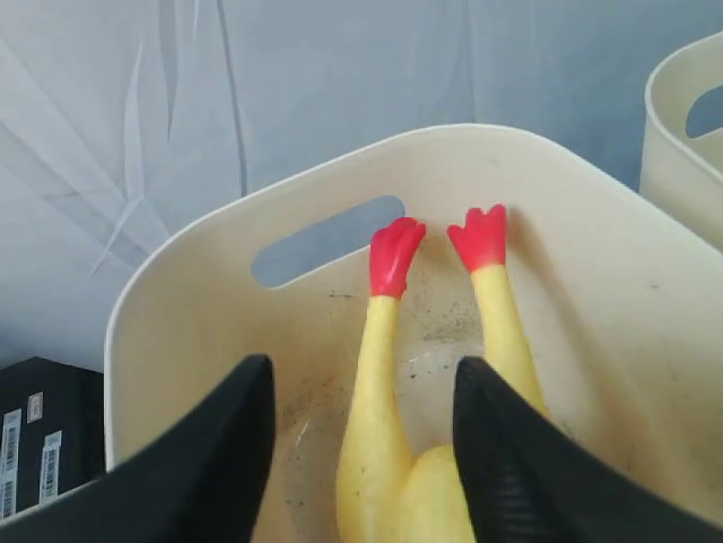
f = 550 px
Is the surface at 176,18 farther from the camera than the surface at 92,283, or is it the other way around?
the surface at 92,283
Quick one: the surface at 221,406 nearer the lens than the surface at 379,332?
yes
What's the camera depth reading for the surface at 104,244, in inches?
around 15.3 inches
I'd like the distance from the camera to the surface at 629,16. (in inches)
around 15.1 inches
